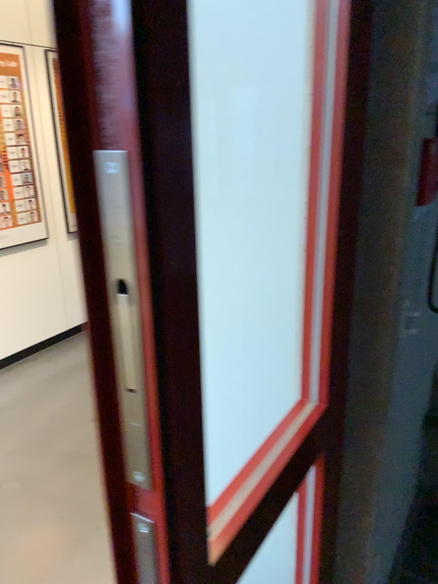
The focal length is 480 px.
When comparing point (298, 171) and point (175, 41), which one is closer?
point (175, 41)

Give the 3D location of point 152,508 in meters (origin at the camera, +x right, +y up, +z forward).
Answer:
(-0.07, -0.24, 0.53)

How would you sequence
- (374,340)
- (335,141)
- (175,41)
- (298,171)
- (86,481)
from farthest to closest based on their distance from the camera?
(86,481), (298,171), (374,340), (335,141), (175,41)

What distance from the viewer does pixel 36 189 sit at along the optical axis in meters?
3.48

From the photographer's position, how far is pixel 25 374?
11.1ft

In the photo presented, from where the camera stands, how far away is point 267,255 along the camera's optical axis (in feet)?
4.06

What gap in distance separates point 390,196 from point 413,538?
1617 millimetres

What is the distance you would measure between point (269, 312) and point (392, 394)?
38 cm

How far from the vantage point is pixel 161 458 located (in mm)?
520

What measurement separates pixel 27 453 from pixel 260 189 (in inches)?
80.9

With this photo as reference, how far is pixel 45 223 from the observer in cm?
358

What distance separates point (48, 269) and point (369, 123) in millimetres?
3197

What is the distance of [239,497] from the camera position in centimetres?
69

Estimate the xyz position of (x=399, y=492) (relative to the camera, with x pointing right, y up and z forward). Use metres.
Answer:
(0.61, -0.70, 1.65)

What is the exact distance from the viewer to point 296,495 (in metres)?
1.00

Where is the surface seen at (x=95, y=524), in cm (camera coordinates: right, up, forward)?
(-51, -100, 202)

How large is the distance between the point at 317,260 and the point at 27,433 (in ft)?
7.78

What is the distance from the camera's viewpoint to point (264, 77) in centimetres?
111

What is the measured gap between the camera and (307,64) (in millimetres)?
957

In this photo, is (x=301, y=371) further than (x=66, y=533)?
No

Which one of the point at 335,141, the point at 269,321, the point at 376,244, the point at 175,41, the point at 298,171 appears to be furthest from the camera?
the point at 269,321

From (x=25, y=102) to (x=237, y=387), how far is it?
2.83m
